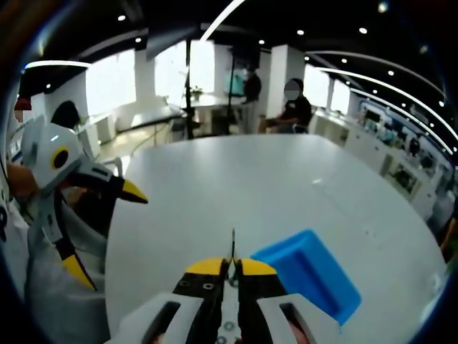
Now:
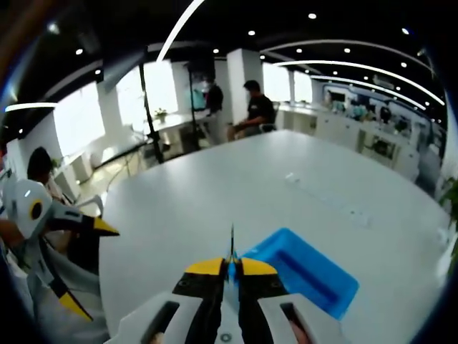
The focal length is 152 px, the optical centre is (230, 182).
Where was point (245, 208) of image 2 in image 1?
[271, 202]
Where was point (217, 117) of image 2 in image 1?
[252, 107]
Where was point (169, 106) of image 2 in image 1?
[205, 86]
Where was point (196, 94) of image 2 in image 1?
[236, 80]
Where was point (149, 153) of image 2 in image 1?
[177, 127]
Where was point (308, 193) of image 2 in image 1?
[331, 202]
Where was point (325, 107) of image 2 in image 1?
[359, 123]
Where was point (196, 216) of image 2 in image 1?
[221, 199]
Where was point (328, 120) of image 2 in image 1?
[359, 136]
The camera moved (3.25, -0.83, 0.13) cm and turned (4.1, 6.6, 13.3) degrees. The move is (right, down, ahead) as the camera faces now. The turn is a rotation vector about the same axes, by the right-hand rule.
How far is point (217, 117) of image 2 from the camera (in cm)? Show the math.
Match in image 1: (252, 107)
Lens distortion: too large to triangulate
Depth ~ 209.3 cm
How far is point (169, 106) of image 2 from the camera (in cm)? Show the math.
Match in image 1: (205, 86)
Lens distortion: too large to triangulate
Depth ~ 313.9 cm
